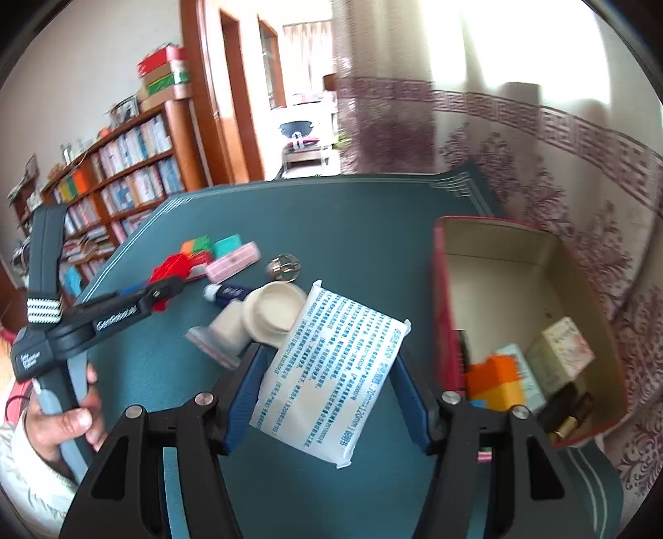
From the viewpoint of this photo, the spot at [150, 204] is 119cm away.
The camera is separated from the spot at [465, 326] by 22cm.
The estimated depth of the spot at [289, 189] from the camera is 49cm.
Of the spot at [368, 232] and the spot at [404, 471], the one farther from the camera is the spot at [368, 232].
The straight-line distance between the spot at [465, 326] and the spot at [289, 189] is 41cm.
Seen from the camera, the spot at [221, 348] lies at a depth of 21cm.
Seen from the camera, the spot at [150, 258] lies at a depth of 38cm.
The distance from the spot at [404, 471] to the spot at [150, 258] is 48cm.
